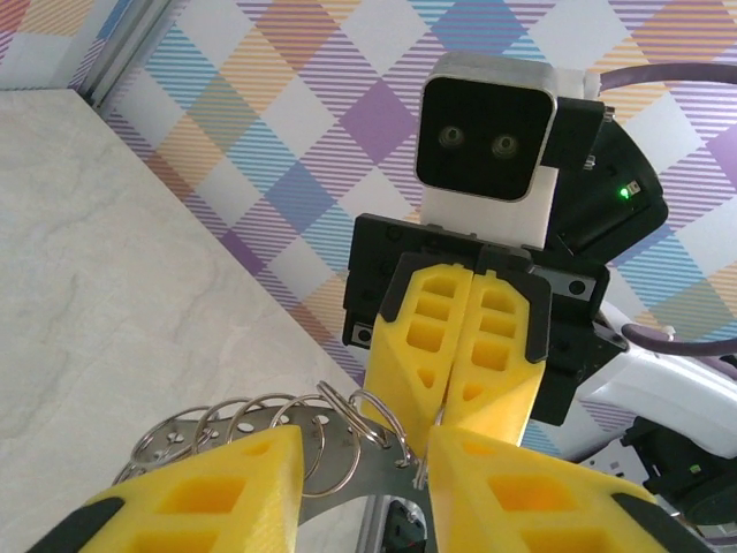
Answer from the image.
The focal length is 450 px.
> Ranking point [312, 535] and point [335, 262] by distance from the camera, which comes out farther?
point [335, 262]
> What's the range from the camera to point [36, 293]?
about 17.3 inches
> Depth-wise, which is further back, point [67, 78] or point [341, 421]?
point [67, 78]
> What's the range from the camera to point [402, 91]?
about 25.1 inches
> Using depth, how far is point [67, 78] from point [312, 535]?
about 27.7 inches
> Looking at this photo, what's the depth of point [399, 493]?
about 4.5 inches
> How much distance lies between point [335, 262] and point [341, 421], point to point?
about 25.9 inches
